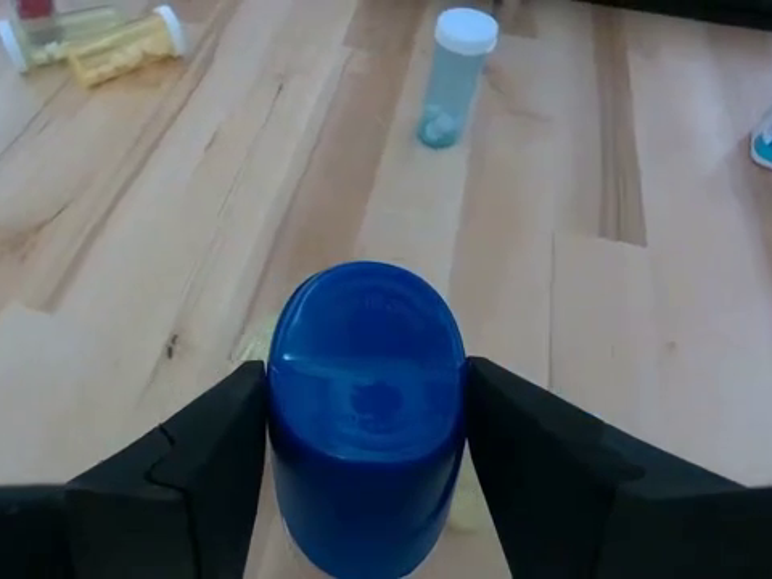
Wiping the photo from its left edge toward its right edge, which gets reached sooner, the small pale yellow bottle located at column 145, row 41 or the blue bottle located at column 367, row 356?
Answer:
the small pale yellow bottle
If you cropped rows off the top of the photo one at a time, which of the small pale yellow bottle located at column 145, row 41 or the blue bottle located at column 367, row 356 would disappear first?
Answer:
the small pale yellow bottle
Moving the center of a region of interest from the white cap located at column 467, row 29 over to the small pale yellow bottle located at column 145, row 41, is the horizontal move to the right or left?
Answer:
left
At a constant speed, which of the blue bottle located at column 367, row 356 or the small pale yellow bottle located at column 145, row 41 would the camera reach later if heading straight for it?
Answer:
the small pale yellow bottle
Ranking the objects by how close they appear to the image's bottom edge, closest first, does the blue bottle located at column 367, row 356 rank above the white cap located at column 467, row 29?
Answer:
yes
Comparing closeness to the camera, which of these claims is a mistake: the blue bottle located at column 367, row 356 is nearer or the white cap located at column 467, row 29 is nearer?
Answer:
the white cap is nearer
